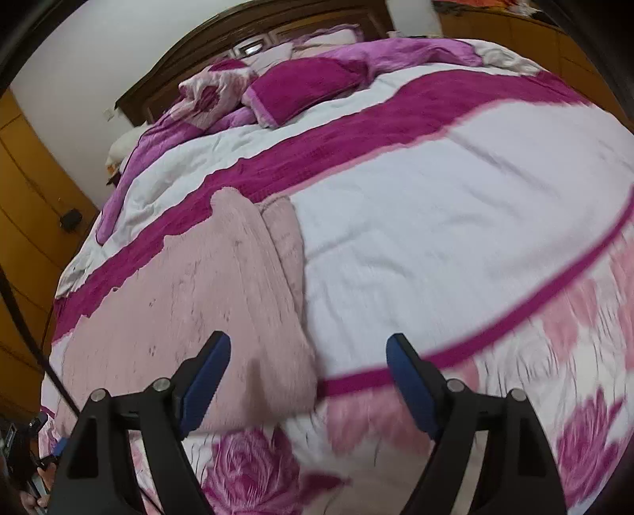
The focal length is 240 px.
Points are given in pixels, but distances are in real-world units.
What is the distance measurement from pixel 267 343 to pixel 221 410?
62 millimetres

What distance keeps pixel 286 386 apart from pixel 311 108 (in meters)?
0.47

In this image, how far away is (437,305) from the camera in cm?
13.7

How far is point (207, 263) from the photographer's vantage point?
0.23 metres

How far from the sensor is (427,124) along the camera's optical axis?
0.763 ft

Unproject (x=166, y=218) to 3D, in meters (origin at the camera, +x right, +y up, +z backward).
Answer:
(-0.255, 0.096, -0.384)

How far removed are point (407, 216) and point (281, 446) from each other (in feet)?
0.62

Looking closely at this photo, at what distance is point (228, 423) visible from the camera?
0.14 m

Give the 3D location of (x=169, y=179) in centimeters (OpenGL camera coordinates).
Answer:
(-29.5, 19.7, -43.8)

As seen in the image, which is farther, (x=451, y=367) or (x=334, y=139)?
(x=334, y=139)

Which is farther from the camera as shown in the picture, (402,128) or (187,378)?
(402,128)

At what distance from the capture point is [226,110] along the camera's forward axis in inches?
19.96

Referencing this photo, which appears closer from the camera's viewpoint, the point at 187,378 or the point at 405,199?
the point at 187,378

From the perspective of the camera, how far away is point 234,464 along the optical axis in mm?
119

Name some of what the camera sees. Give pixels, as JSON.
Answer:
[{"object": "pink sweater", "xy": [186, 317]}]

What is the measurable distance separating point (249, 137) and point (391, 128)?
0.969 ft

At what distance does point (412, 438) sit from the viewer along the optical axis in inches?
3.94

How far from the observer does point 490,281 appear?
12.7 centimetres
